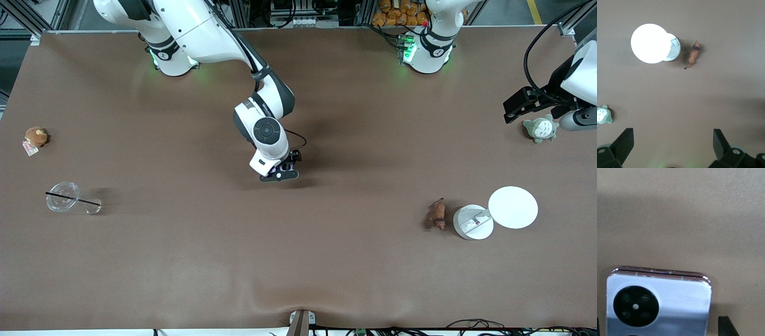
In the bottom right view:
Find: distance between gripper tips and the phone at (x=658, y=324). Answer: About 0.025 m.
